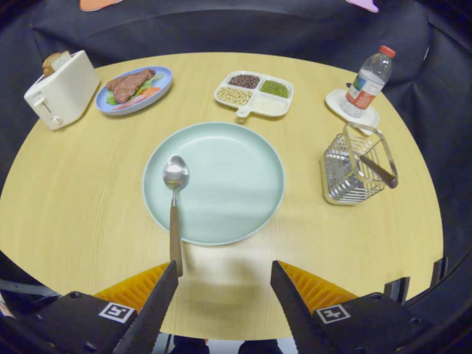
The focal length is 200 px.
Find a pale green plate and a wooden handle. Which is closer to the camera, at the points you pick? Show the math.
Pale green plate: at (239, 201), depth ≈ 27.2 cm
Wooden handle: at (378, 171), depth ≈ 19.4 cm
Depths: 19.4 < 27.2
Answer: wooden handle
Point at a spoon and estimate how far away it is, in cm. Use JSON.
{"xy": [175, 201], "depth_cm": 24.8}
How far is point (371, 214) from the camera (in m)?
0.261
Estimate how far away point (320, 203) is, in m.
0.277
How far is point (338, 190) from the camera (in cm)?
24.5
